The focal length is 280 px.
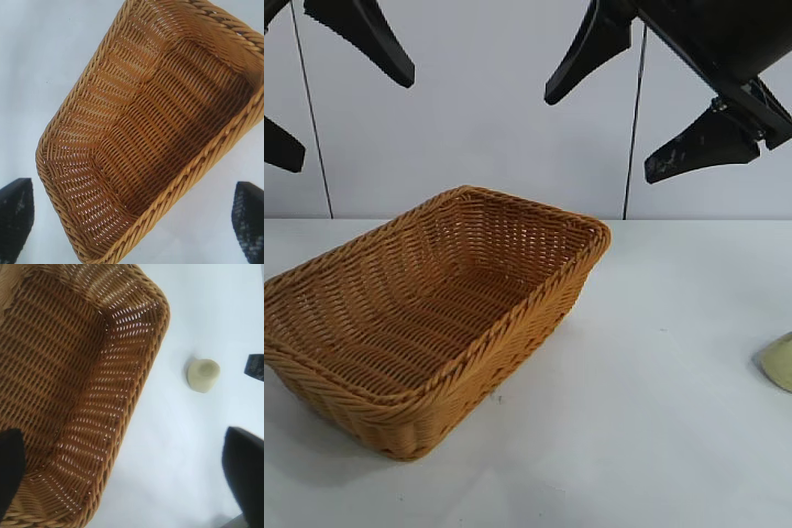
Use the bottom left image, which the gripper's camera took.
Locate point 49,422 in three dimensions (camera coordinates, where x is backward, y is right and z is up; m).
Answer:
(-0.329, -0.096, -0.030)

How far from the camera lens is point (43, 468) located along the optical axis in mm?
324

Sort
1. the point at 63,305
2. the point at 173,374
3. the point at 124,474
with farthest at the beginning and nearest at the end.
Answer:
the point at 173,374, the point at 124,474, the point at 63,305

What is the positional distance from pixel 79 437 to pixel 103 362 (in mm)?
100

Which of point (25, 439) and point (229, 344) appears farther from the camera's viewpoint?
point (229, 344)

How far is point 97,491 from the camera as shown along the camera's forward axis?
0.893 ft

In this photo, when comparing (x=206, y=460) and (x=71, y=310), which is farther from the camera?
(x=206, y=460)

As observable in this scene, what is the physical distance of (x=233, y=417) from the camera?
57.8cm

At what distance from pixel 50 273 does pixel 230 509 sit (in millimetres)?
520

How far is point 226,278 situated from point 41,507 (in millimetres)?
536

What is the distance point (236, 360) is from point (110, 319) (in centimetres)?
32.6

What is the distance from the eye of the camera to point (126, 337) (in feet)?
1.18

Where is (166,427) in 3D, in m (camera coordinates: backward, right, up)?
(-0.465, 0.056, -0.051)

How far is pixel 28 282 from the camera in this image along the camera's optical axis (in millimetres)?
315

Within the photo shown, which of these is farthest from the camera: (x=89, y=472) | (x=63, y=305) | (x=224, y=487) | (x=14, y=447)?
(x=224, y=487)

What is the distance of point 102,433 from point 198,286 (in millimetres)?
358

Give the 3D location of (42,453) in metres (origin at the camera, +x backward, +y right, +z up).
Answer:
(-0.324, -0.102, -0.066)

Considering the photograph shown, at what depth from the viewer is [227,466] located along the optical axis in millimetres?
122

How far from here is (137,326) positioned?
1.155 feet

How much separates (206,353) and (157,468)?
9.09 inches

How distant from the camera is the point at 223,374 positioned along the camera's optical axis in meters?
0.56

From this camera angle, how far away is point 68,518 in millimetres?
257

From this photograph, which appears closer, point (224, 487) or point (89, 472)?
point (89, 472)
